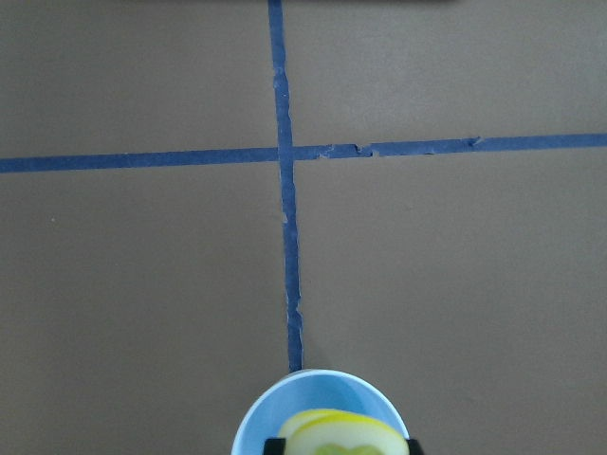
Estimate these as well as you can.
> Give the 3D distance separating pixel x=133, y=413 and pixel x=82, y=27.
26.1 cm
> Give the 3D distance separating pixel x=18, y=221 and pixel x=416, y=66.
28.7 cm
> Give the 3D distance separating pixel x=321, y=429 and pixel x=364, y=103.
22.2 cm
